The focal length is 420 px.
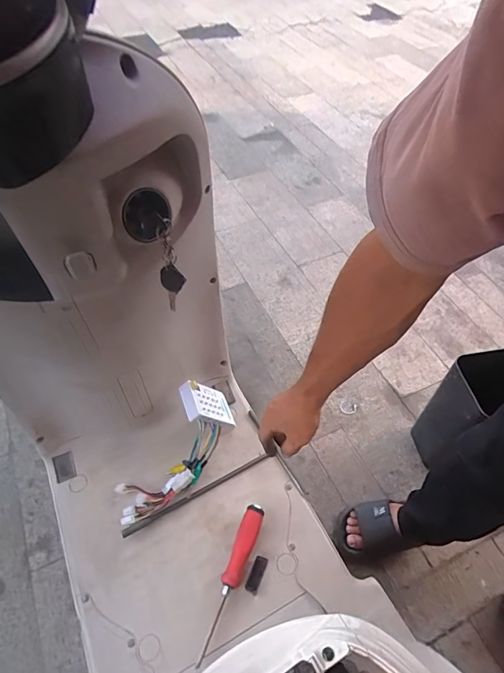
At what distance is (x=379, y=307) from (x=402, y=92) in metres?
2.418

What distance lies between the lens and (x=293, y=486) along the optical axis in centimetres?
69.4

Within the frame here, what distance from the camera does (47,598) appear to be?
856 mm

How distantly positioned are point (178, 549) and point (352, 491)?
1.685ft

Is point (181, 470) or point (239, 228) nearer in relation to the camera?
point (181, 470)

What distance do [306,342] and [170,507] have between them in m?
0.712

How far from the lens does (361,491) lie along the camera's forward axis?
1.008m

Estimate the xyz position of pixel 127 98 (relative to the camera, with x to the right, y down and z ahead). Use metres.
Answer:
(-0.103, -0.198, 0.347)

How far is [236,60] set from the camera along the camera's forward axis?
7.614ft

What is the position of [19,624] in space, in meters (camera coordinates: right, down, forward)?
(-0.462, 0.573, 0.830)

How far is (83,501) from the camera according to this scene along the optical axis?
67.3cm

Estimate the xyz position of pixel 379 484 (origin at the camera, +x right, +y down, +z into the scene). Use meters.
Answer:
(0.313, 0.362, 1.022)

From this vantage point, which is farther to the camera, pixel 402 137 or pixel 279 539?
pixel 279 539

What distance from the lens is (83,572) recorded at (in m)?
0.612

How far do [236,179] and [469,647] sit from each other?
1569mm

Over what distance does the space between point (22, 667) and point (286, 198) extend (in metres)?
1.564

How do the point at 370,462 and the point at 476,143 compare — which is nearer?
the point at 476,143

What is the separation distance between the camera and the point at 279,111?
6.745ft

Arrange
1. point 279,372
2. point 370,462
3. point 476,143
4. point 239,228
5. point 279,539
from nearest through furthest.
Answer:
point 476,143
point 279,539
point 370,462
point 279,372
point 239,228

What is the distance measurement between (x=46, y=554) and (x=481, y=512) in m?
0.884

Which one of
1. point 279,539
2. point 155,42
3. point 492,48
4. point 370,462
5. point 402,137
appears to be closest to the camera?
point 492,48

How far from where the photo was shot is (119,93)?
340 millimetres

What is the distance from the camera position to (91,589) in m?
0.599
